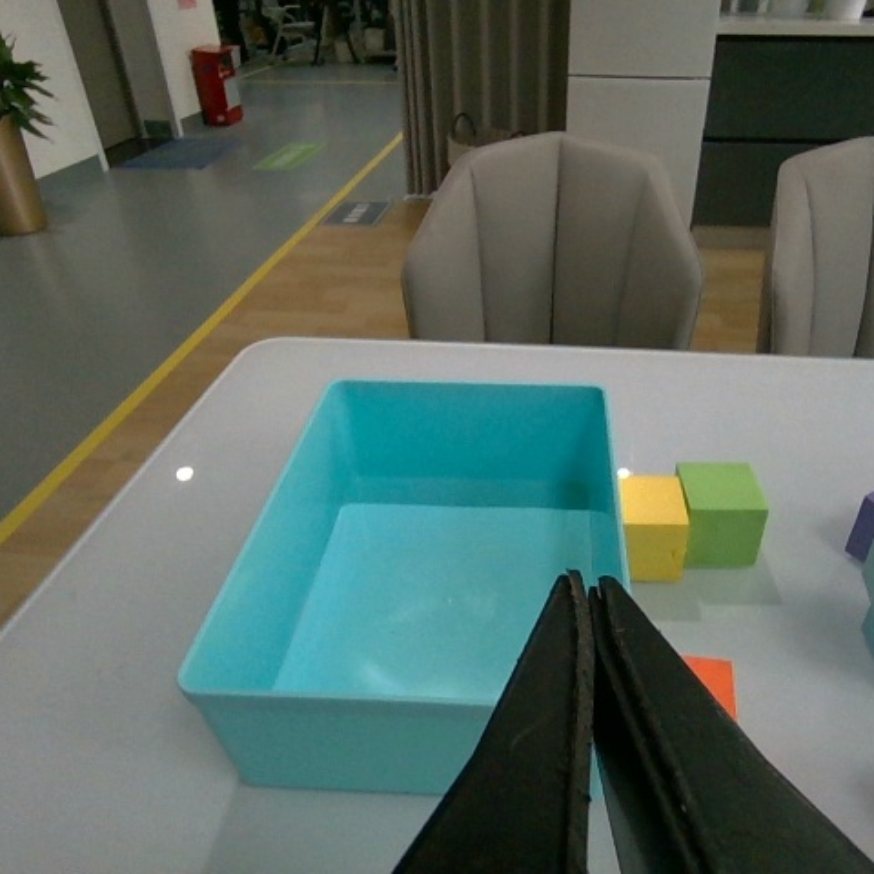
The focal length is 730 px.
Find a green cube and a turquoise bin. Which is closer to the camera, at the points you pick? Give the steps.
Green cube: at (721, 490), depth: about 55.2 cm
Turquoise bin: at (430, 508), depth: about 63.1 cm
Compare the depths: 55.2 < 63.1
Closer: green cube
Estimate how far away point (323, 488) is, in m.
0.584
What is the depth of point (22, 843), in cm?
39.8
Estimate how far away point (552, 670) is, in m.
0.078
